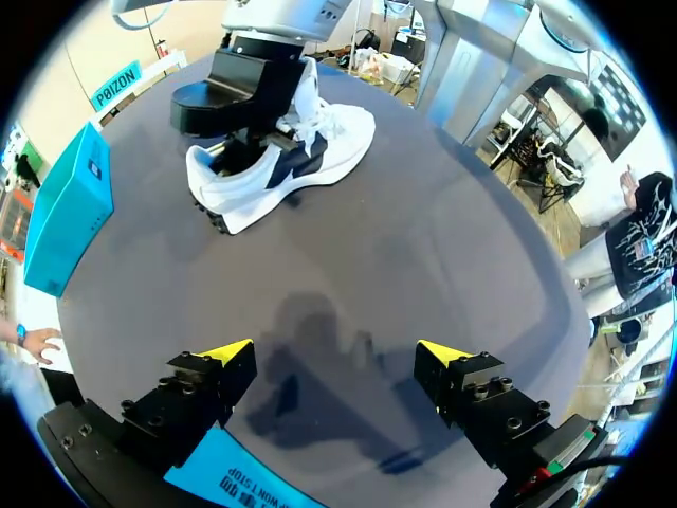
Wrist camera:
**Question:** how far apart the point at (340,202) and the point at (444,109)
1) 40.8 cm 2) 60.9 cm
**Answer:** 2) 60.9 cm

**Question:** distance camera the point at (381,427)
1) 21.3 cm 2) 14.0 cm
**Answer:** 1) 21.3 cm

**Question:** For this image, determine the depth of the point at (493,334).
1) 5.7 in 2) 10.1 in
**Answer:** 2) 10.1 in

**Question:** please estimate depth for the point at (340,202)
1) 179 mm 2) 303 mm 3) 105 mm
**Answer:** 2) 303 mm

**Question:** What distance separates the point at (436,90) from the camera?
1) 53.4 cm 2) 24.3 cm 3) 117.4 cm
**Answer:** 1) 53.4 cm

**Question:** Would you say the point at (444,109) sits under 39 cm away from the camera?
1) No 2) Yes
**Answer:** 1) No

